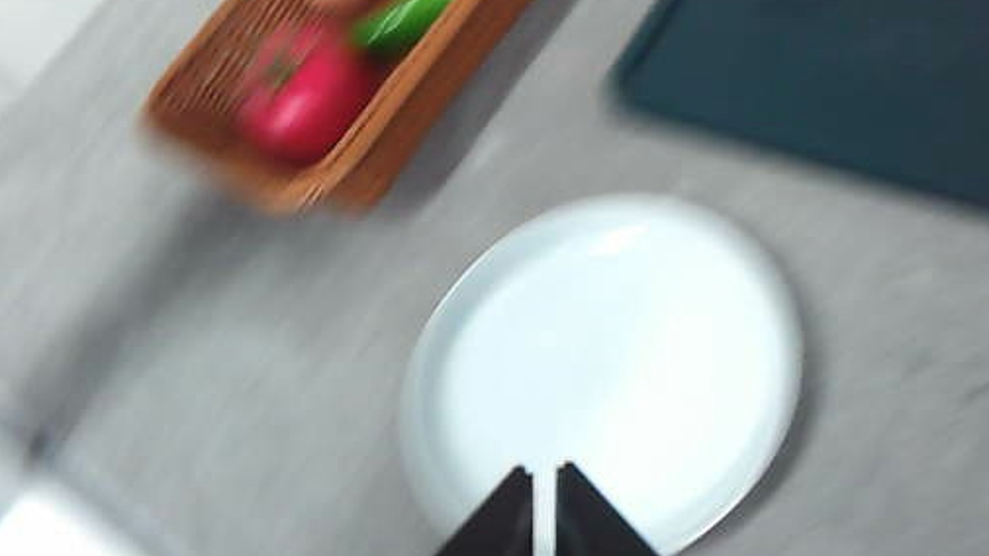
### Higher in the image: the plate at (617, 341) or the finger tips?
The plate at (617, 341).

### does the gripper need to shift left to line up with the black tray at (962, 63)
Nope.

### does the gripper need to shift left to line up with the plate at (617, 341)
Nope.

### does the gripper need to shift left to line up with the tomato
Yep.

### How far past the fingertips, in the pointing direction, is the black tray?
32.7 cm.

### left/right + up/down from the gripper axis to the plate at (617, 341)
3.7 cm to the right, 10.8 cm down.

